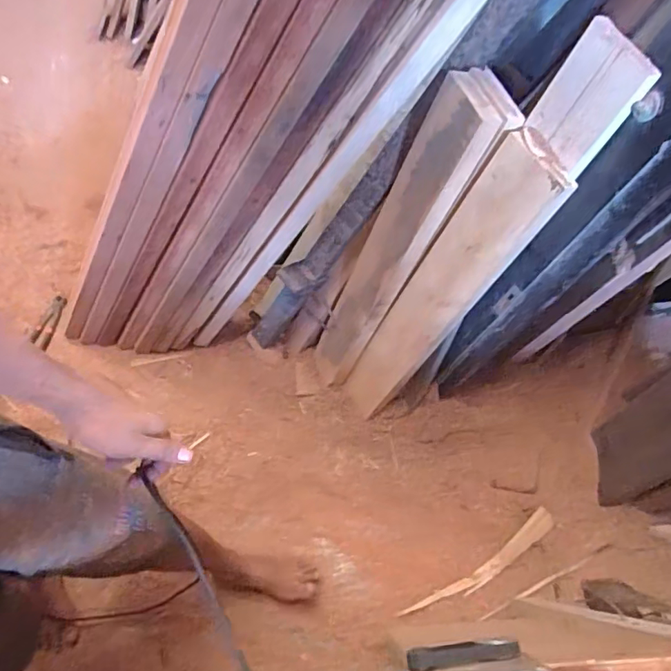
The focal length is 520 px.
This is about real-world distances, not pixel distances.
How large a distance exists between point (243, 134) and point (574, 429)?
2.931 ft

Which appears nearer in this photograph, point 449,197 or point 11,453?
point 11,453

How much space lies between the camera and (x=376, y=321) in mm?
1042

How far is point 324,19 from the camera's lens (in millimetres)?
650

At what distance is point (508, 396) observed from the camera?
3.926 ft

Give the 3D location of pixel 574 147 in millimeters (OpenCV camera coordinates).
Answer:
(308, -242, 669)

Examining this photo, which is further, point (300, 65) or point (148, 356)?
point (148, 356)

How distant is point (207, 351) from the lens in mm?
1365

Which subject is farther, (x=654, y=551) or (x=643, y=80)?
(x=654, y=551)

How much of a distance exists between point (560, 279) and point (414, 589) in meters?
0.726

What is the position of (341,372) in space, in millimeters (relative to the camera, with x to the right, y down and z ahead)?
(15, 86, 1208)

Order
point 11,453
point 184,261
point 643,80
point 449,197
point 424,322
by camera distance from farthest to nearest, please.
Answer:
point 184,261 > point 424,322 > point 449,197 > point 643,80 > point 11,453

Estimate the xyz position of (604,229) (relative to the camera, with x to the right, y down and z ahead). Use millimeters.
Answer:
(372, -146, 714)

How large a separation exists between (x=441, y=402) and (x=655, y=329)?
0.477 meters

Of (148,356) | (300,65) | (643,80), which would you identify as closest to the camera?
(643,80)

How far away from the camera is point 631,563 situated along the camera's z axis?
988 mm

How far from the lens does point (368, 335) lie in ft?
3.554

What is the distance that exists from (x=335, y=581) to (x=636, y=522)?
634 millimetres

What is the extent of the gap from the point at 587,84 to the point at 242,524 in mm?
1052

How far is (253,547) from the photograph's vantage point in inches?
45.66

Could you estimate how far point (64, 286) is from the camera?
1467 millimetres

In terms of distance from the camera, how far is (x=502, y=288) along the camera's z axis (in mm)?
878

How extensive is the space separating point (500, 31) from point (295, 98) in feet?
0.986
